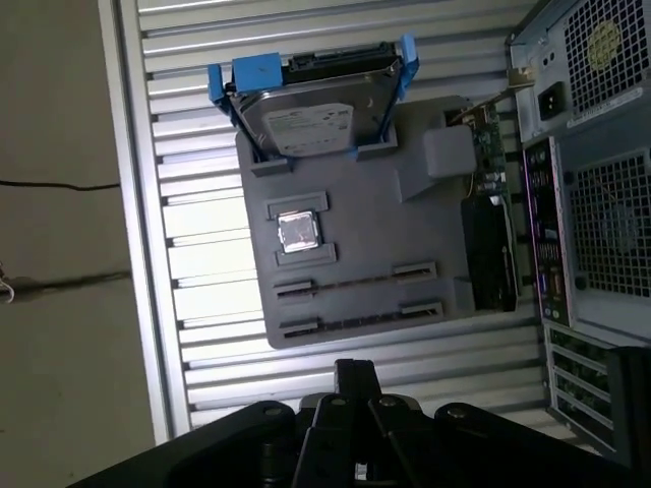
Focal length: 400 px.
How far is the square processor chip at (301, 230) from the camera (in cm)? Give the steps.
Physical size ≈ 3.5 cm
Endpoints: (279, 235), (318, 227)
Apparent size = √((318 - 279)² + (235 - 227)²) = 40 px
Distance = focal length × physical size / apparent size = 400 × 3.5 / 40 = 35.0 cm
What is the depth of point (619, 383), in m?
0.247
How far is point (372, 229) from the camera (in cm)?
37.1
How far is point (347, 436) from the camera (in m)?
0.091
